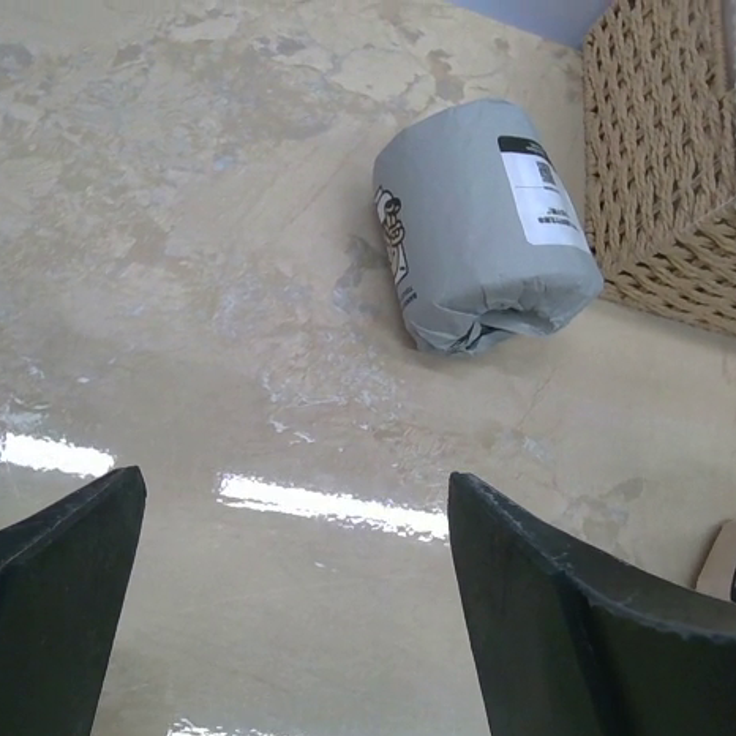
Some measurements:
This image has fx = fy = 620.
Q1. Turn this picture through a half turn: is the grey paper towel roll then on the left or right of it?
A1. left

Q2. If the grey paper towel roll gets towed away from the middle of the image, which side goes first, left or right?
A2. right

